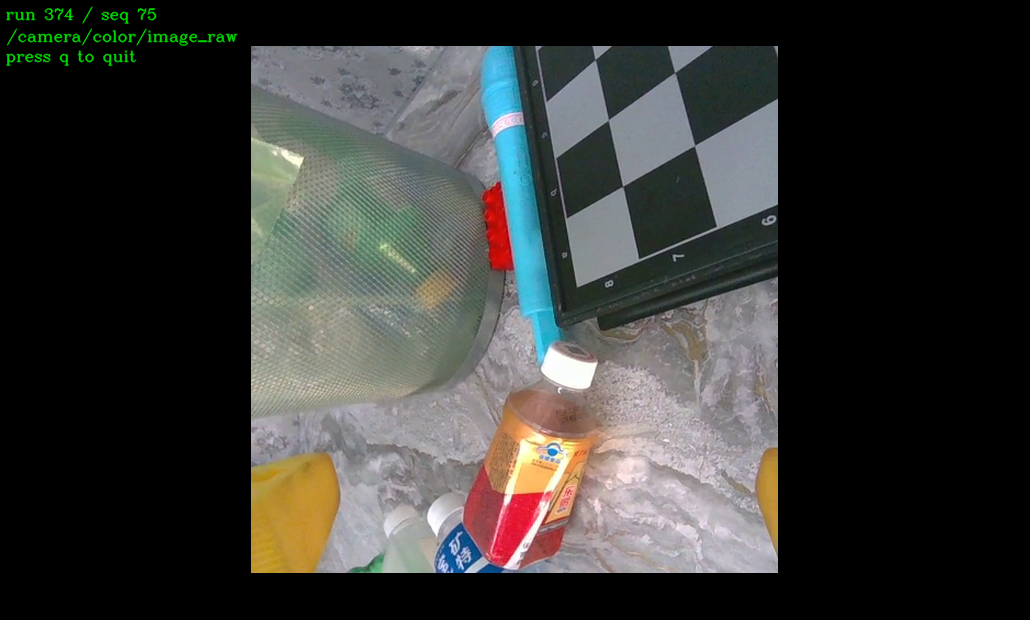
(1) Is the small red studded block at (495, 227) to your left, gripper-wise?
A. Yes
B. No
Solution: A.
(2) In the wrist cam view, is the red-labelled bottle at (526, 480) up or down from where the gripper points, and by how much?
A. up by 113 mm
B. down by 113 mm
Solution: B.
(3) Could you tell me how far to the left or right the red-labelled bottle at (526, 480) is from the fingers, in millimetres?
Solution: Left by 10 mm
